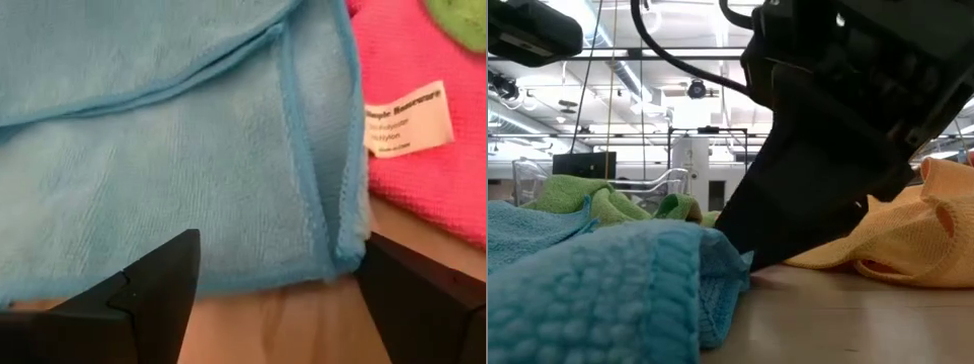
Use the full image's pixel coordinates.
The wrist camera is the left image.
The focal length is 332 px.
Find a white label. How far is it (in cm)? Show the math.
Pixel: (406, 119)
Edges: (399, 97), (415, 152)
Size in the image = √((415 − 399)² + (152 − 97)²) = 57 px
Real size ≈ 2.0 cm
Depth = focal length × real size / size in the image = 332 × 2.0 / 57 = 11.6 cm
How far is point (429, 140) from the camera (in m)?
0.105
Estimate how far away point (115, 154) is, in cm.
14.5
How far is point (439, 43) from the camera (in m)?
0.118
